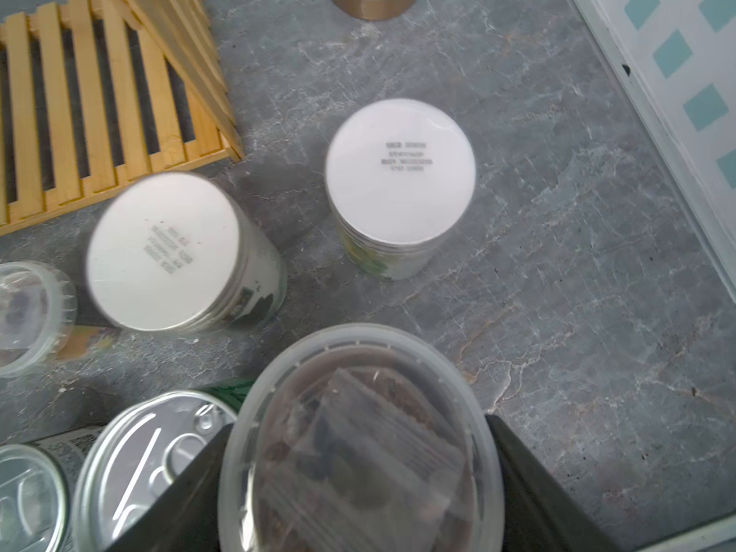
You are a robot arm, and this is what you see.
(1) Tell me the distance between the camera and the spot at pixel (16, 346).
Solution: 7.7 in
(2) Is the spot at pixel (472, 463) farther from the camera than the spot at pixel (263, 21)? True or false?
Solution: false
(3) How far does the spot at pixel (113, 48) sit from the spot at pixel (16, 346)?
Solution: 10.4 in
